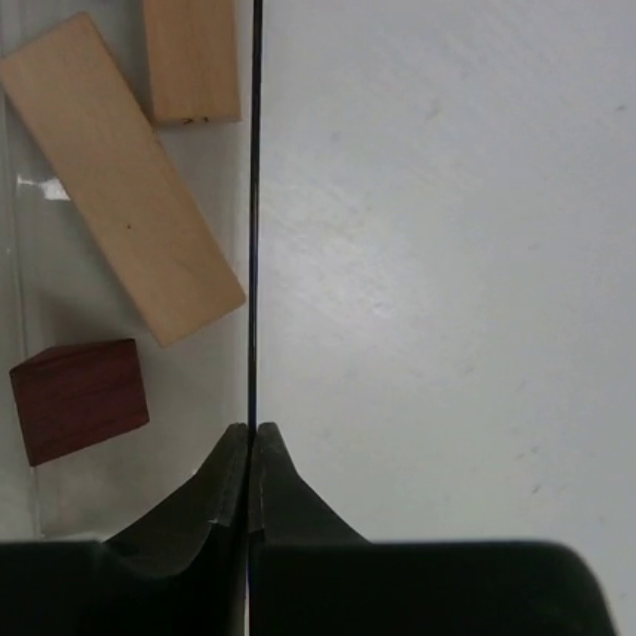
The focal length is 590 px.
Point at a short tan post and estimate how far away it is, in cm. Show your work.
Pixel: (191, 61)
Edge pixels: (149, 62), (237, 58)
Span in the image = sqrt((237 - 149)^2 + (62 - 58)^2) = 88 px
Physical span ≈ 2.4 cm
Distance from the camera = focal length * physical span / span in the image = 590 * 2.4 / 88 = 16.1 cm
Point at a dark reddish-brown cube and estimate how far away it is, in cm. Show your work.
Pixel: (77, 398)
Edge pixels: (19, 412), (143, 384)
Span in the image = sqrt((143 - 19)^2 + (412 - 384)^2) = 127 px
Physical span ≈ 3.6 cm
Distance from the camera = focal length * physical span / span in the image = 590 * 3.6 / 127 = 16.7 cm
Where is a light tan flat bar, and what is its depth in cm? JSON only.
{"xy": [120, 177], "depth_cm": 15.9}
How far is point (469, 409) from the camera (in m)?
0.237
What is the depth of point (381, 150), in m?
0.202
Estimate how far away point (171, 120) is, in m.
0.165
